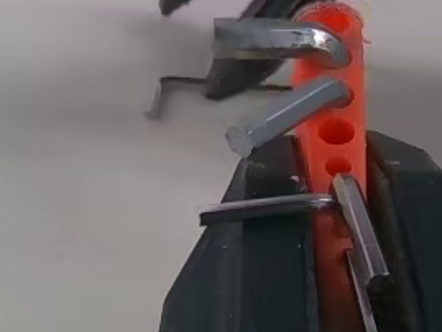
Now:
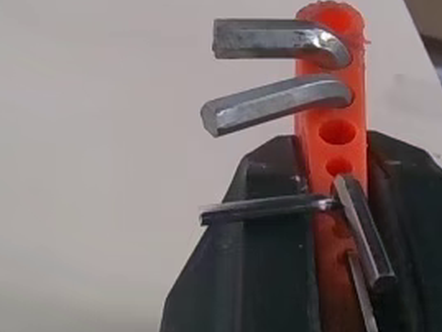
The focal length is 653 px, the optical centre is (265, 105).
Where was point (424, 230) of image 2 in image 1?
on the gripper
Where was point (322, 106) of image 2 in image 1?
on the gripper
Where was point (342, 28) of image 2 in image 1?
on the gripper
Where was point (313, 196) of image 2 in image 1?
on the gripper
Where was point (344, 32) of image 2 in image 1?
on the gripper
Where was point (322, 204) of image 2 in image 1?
on the gripper
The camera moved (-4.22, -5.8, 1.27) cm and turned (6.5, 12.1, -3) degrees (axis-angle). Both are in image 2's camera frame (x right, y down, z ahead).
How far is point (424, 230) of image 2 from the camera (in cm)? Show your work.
In image 1: it moves with the camera, so can't triangulate
Depth by eye ~ 6.9 cm
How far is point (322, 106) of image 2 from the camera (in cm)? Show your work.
In image 1: it moves with the camera, so can't triangulate
Depth by eye ~ 7.9 cm
